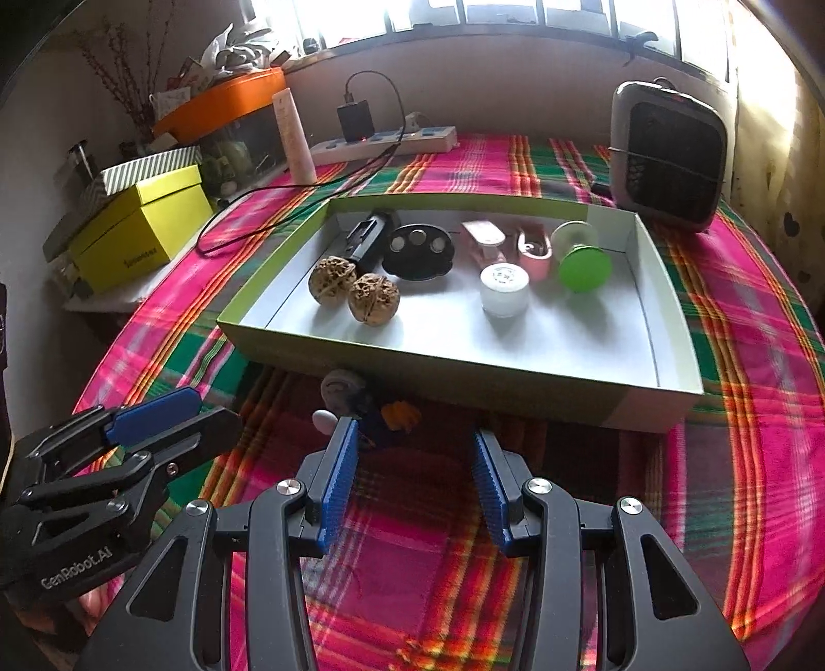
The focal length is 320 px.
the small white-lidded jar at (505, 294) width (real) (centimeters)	2.5
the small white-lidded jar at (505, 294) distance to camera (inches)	6.2
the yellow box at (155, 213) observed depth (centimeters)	29.9
